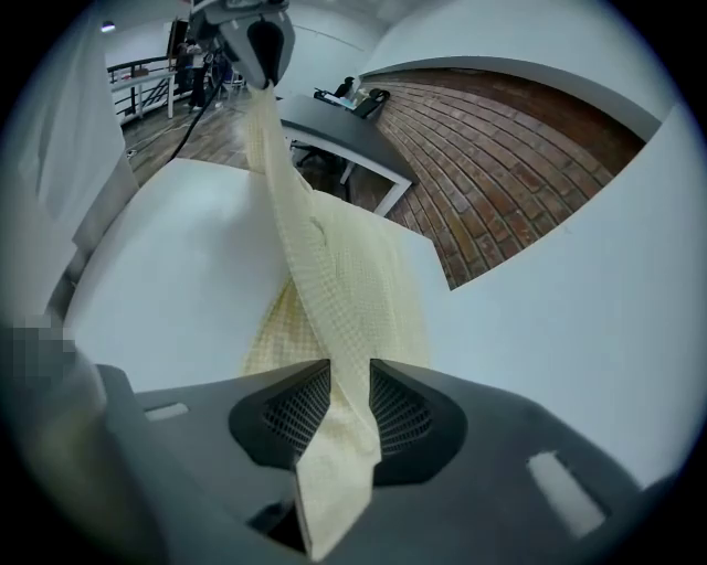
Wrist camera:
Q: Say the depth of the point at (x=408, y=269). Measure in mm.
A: Close to 304 millimeters.
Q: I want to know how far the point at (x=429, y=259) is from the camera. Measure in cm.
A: Looks like 36.4 centimeters.
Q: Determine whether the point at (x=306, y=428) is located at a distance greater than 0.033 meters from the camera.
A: yep
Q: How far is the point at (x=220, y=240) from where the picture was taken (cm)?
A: Somewhere near 16.7 centimeters.
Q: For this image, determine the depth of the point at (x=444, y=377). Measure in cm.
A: Depth: 6.7 centimeters.
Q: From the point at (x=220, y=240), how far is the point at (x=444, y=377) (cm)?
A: Estimated: 24.4 centimeters.
